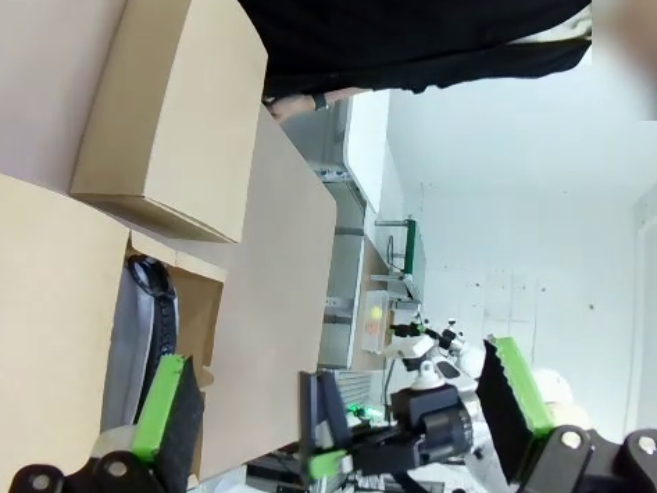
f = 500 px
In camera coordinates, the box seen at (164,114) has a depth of 39.5 centimeters.
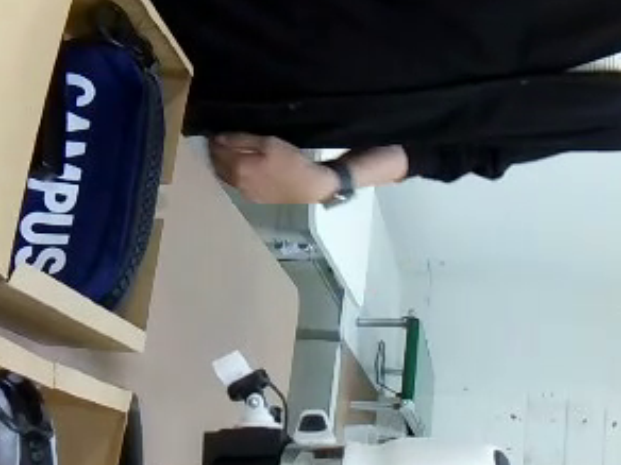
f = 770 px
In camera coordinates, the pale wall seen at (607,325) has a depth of 395.1 centimeters.
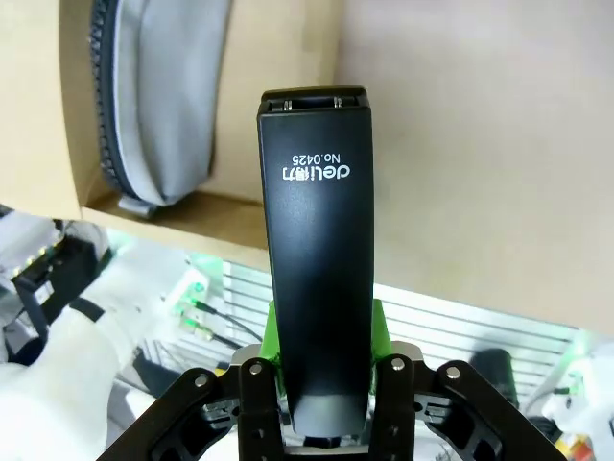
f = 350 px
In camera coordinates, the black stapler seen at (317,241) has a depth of 8.8 centimeters.
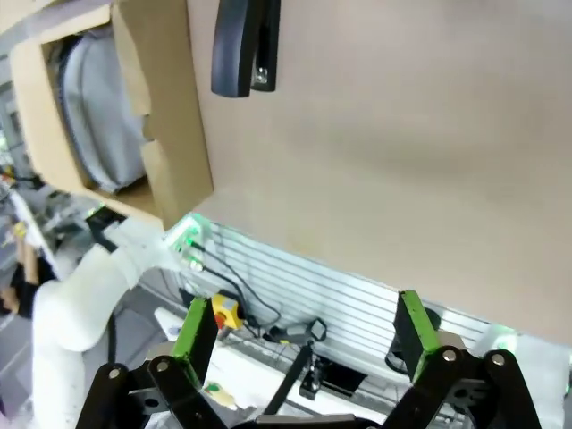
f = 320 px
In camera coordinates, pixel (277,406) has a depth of 49.9 centimeters.
